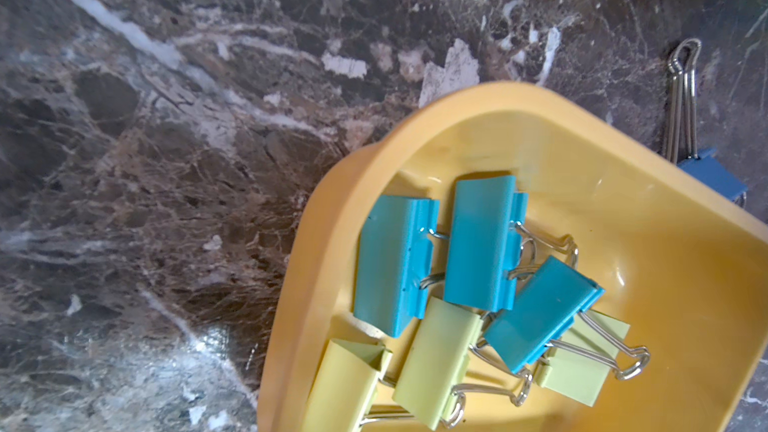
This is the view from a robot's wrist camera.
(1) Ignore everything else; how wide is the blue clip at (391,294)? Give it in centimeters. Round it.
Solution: approx. 3 centimeters
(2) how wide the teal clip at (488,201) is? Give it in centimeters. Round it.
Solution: approx. 3 centimeters
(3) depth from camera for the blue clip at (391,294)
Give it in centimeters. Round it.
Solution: approx. 13 centimeters
